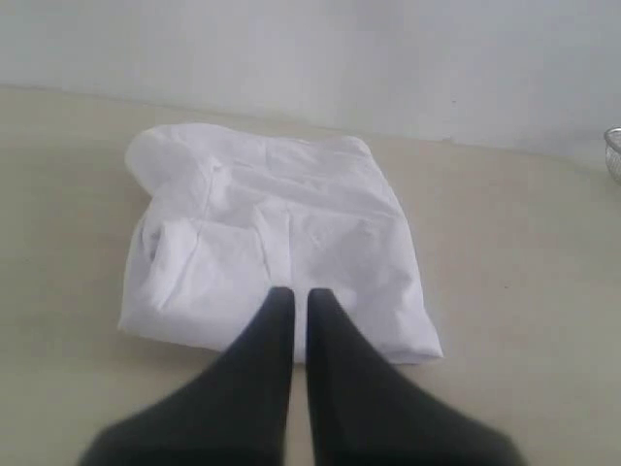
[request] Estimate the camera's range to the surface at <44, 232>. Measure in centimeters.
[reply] 38.6
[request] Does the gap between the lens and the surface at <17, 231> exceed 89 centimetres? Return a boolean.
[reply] False
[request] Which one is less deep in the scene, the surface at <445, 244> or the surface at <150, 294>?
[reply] surface at <150, 294>
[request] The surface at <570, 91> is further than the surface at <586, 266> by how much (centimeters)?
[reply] 19.0
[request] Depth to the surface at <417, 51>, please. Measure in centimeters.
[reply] 63.4
